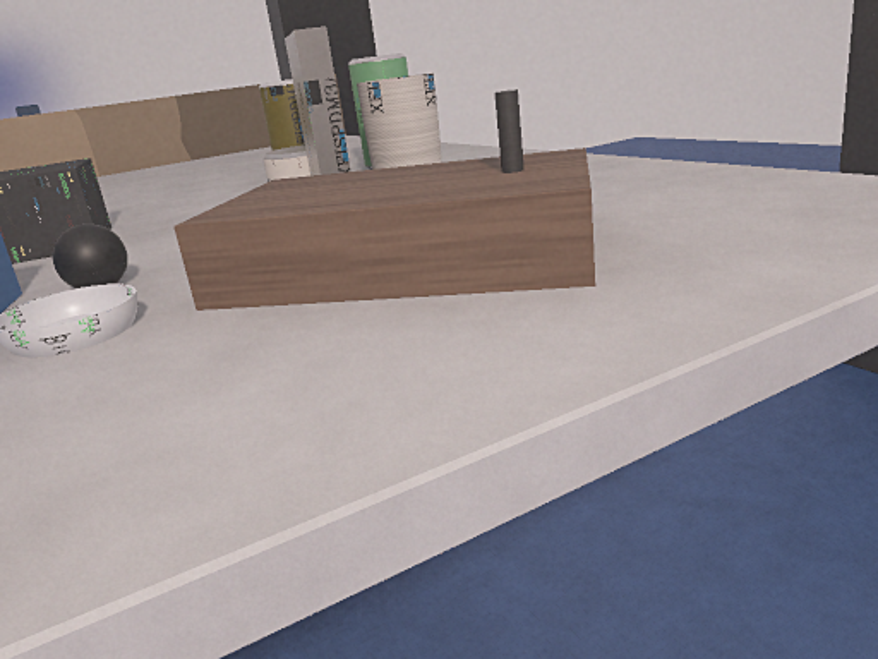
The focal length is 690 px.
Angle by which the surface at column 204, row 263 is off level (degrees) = 90
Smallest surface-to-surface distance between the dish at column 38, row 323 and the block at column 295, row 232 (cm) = 3
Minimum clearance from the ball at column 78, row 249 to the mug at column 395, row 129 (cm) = 29
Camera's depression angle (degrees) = 21
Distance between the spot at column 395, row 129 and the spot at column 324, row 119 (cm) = 7
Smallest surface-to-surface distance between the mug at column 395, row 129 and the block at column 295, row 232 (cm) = 20
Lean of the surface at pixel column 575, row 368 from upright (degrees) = 90
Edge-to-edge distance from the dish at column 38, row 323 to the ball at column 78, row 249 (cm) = 3
